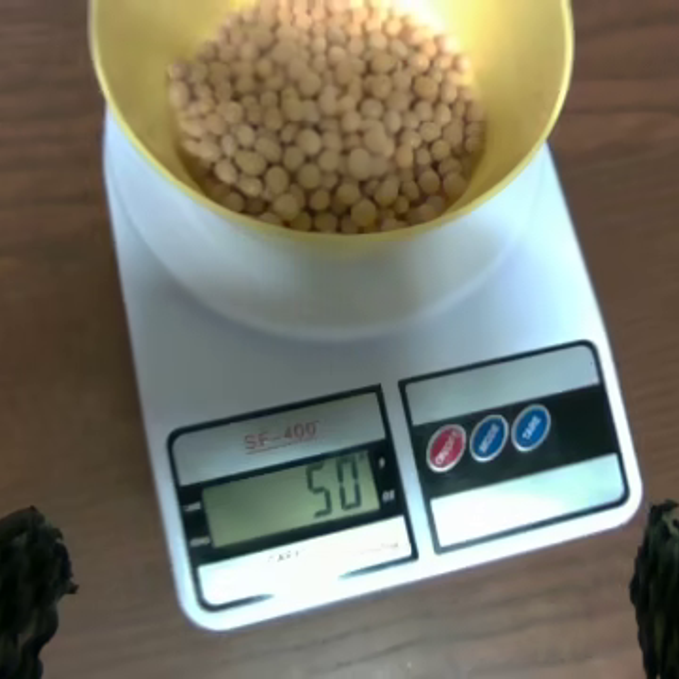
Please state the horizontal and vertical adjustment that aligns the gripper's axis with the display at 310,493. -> Left by 1.3 cm, down by 5.3 cm.
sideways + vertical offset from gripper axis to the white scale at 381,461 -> Right by 0.9 cm, down by 4.6 cm.
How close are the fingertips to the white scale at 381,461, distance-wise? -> Roughly 9.7 cm.
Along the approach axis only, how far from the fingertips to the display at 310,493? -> Roughly 7.8 cm.
